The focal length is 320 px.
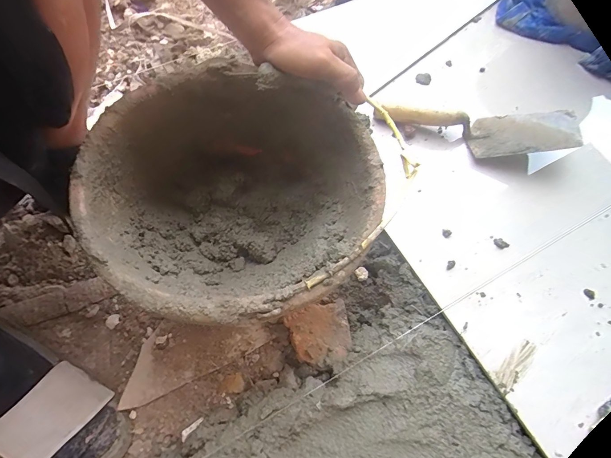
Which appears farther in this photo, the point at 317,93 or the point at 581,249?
the point at 581,249

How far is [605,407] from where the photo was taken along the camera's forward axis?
36.3 cm

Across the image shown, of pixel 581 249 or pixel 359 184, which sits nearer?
pixel 359 184

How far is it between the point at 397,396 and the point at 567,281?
0.275m

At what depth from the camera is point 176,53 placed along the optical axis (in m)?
0.681

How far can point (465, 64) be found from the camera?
70.0cm

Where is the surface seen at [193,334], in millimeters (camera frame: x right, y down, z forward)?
(-148, 140, 429)

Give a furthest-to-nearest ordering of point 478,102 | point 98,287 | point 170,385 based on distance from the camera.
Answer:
point 478,102
point 98,287
point 170,385

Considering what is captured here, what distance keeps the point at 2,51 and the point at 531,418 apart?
2.062 feet

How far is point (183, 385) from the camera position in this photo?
1.332 ft

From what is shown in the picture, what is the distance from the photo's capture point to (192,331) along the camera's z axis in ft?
1.412

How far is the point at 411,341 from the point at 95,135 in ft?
1.331

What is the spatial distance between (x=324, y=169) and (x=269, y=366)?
0.263 meters

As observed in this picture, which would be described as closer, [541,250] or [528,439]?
[528,439]

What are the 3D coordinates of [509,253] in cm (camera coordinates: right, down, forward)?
(27.8, 3.4, 44.5)

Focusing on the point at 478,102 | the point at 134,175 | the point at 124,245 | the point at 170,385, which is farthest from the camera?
the point at 478,102

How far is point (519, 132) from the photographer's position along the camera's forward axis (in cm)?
49.1

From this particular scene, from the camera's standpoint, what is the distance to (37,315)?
436 millimetres

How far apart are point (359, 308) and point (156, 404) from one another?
286 mm

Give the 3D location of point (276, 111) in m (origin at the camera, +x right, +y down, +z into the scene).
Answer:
(-0.037, -0.148, 0.407)

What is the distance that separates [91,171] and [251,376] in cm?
29.7

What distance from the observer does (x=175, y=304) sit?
27.3 centimetres

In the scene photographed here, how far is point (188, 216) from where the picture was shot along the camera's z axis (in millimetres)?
428
